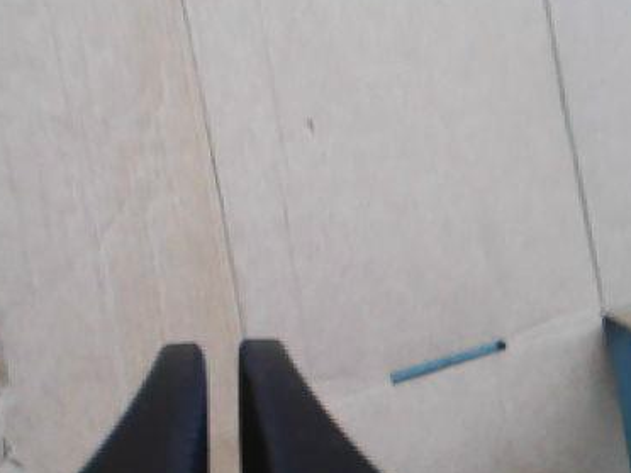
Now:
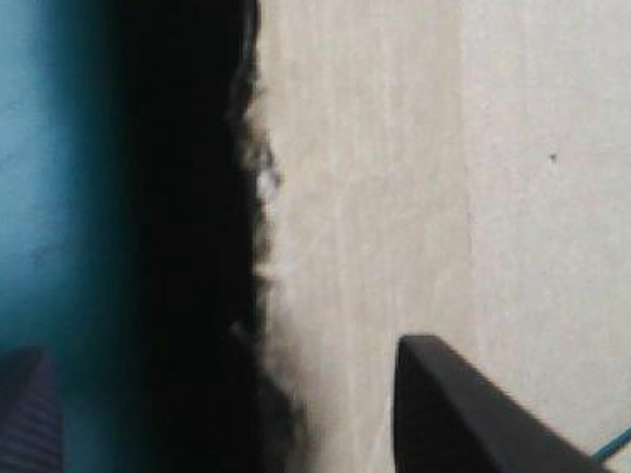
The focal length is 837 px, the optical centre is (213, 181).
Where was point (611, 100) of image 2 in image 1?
[378, 79]
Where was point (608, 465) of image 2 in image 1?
[422, 381]
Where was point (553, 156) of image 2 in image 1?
[309, 122]
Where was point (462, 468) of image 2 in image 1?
on the gripper
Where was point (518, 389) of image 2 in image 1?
[289, 301]
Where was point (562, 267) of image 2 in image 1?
[333, 208]
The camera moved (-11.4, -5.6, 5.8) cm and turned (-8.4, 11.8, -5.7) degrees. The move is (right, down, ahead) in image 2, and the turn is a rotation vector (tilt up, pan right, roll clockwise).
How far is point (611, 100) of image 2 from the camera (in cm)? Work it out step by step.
Same point in image 1: (378, 79)
Lens distortion: small
With the camera's turn undone = (378, 79) rotated by (8.4, -11.8, 5.7) degrees = (221, -37)
Shift in x = 221 − 611 = -390 px
Pixels from centre = 221 − 213 = 8 px
Depth = (focal length × move right − pixels from centre × move ahead) / shift = (837 × (-11.4) − 8 × 5.8) / (-390) = (-9541.8 − 46.4) / (-390) = -9588.2 / (-390) = 24.6 cm
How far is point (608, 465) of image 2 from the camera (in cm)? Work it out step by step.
Same point in image 1: (422, 381)
Lens distortion: small
With the camera's turn undone = (422, 381) rotated by (8.4, -11.8, 5.7) degrees = (229, 261)
Shift in x = 229 − 608 = -379 px
Pixels from centre = 229 − 213 = 16 px
Depth = (focal length × move right − pixels from centre × move ahead) / shift = (837 × (-11.4) − 16 × 5.8) / (-379) = (-9541.8 − 92.8) / (-379) = -9634.6 / (-379) = 25.4 cm
